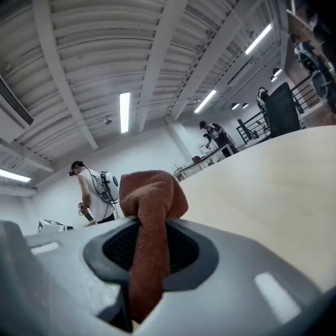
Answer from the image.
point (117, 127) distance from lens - 2.956 m
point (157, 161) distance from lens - 3.582 m
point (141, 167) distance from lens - 3.300 m
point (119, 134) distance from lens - 3.233 m
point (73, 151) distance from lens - 2.455 m
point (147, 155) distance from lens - 3.486 m
